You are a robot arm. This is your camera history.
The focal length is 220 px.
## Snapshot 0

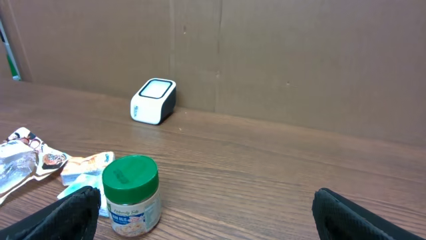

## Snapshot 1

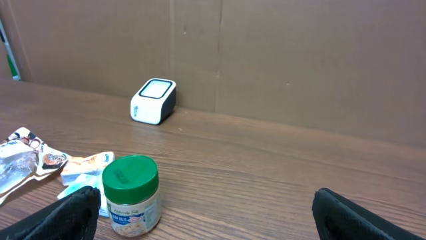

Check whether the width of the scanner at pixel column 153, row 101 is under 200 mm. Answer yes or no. Yes.
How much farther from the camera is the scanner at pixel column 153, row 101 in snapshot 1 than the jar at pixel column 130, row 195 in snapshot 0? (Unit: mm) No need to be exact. 307 mm.
